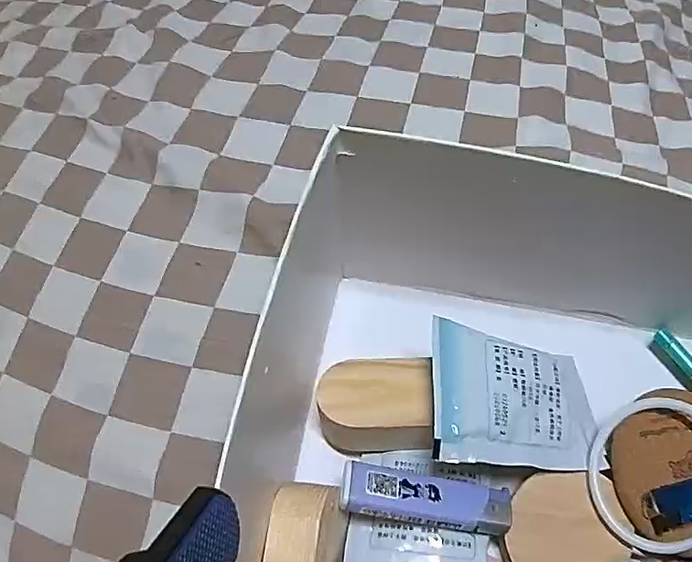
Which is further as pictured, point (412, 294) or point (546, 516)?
point (412, 294)

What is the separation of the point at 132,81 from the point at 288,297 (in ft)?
1.029

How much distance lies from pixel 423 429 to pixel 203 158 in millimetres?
239

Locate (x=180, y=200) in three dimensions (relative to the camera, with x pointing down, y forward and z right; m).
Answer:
(-0.052, 0.353, -0.109)

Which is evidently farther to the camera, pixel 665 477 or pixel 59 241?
pixel 59 241

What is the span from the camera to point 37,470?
0.264 meters

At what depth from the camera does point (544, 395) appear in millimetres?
240

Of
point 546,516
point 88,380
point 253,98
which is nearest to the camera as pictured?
point 546,516

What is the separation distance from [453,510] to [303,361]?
0.093 m

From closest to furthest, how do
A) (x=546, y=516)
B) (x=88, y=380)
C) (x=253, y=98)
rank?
(x=546, y=516) → (x=88, y=380) → (x=253, y=98)

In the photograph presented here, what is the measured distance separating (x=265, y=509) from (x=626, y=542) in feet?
0.526

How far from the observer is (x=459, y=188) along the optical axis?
24.9 cm

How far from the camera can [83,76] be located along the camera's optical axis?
43.0cm

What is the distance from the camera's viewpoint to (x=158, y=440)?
0.272 metres

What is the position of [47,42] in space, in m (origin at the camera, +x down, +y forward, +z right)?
(-0.232, 0.458, -0.304)

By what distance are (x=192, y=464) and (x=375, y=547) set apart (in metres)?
0.101

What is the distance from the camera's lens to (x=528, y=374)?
0.793 ft

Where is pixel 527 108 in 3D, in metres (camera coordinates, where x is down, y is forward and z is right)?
(-0.132, 0.390, 0.131)

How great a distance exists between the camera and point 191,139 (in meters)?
0.383

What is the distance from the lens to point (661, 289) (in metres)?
0.255

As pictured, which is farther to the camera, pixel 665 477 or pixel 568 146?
pixel 568 146

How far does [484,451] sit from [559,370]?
0.204 ft

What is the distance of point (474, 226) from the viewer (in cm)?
26.3
